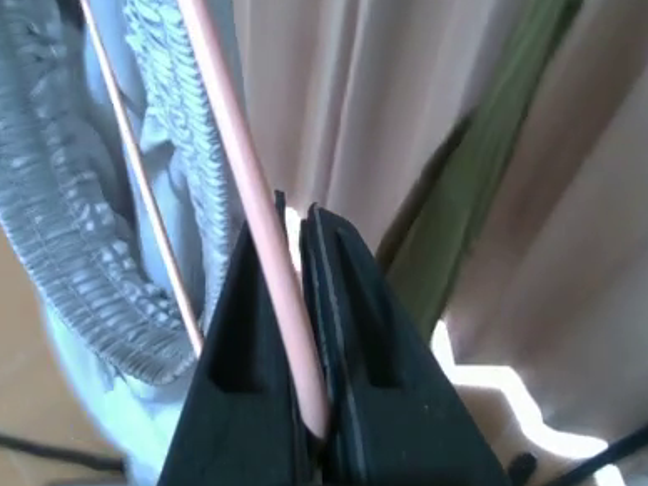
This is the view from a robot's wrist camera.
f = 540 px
<question>What distance separates point [495, 301] from the camera? Answer in cm. Reply in plain English.</question>
<answer>104.5 cm, roughly.</answer>
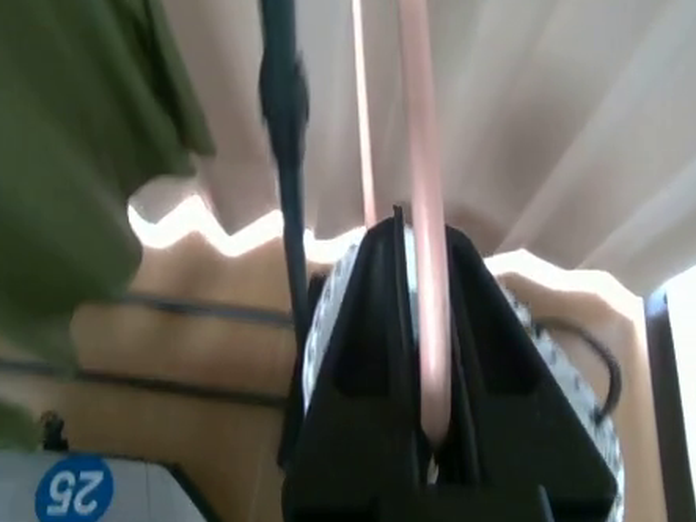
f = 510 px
<question>What distance separates point [167, 52] from the camera? Answer in cm. Reply in plain English.</question>
<answer>66.2 cm, roughly.</answer>
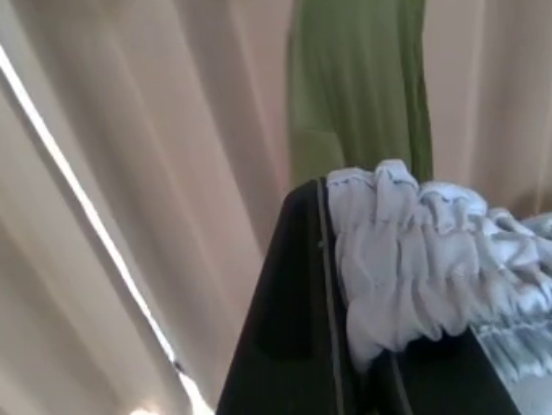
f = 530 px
<question>What distance separates point [99, 172] from the camera? Answer in cm. Reply in plain English.</question>
<answer>69.4 cm, roughly.</answer>
